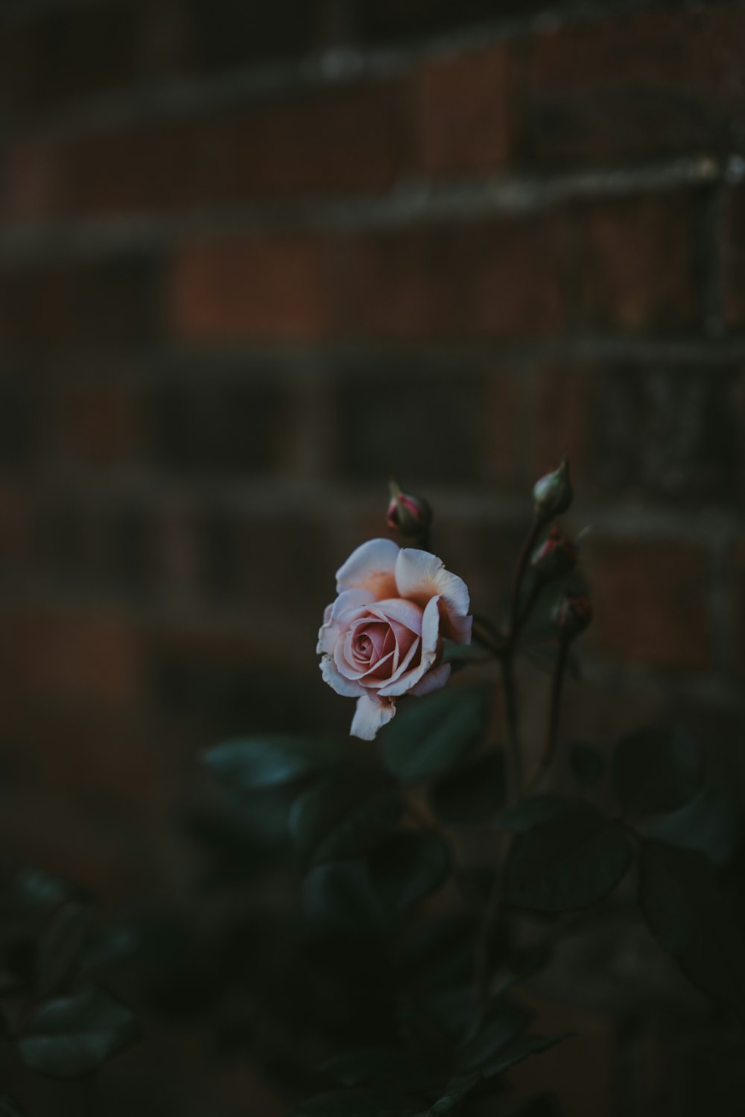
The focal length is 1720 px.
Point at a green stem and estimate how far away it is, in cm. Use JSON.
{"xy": [552, 715], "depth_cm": 69.7}
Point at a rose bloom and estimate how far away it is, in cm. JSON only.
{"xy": [391, 629], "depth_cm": 63.2}
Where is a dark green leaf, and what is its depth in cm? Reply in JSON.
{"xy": [270, 758], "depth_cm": 74.5}
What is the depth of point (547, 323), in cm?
87.5
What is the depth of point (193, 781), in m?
1.113
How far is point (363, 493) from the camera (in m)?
0.981
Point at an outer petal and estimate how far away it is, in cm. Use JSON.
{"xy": [425, 653], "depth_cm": 62.0}
